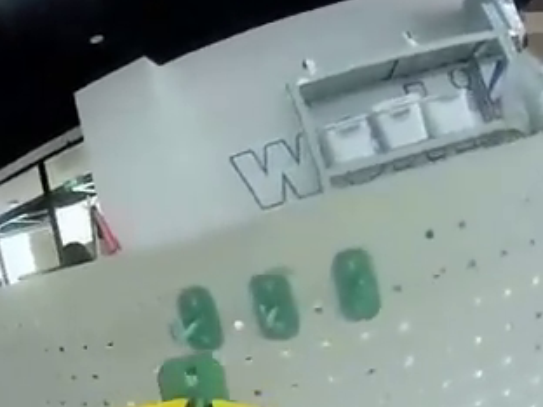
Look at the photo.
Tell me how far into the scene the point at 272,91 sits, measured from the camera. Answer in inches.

108.1 in.

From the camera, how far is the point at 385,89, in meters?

2.558 m.

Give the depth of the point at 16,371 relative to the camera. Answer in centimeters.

25.6 cm.

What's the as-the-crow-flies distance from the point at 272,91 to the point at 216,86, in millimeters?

445 mm.

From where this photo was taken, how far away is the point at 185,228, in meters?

2.698 m.

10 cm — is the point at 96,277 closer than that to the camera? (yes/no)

No.

